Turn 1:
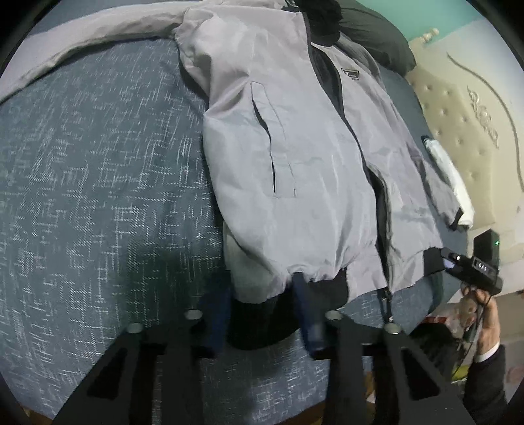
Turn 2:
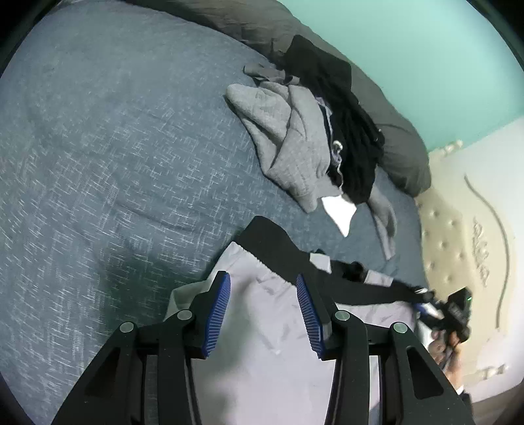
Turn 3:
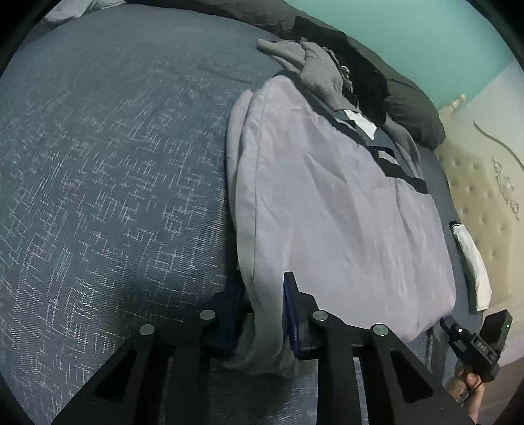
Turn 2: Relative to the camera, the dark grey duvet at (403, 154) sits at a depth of 66 centimetres.
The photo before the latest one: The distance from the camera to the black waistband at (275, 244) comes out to 24 centimetres.
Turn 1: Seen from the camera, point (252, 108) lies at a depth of 15 centimetres.
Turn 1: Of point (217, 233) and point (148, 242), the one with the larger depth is point (217, 233).
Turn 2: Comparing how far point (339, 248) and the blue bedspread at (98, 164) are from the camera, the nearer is the blue bedspread at (98, 164).
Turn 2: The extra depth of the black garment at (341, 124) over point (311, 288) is 23 centimetres.
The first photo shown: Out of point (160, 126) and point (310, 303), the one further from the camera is point (160, 126).
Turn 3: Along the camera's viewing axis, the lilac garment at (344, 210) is 17 centimetres out.
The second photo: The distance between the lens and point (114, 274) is 14 centimetres.
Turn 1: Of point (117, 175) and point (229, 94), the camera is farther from point (229, 94).
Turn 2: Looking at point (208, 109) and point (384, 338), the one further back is point (208, 109).
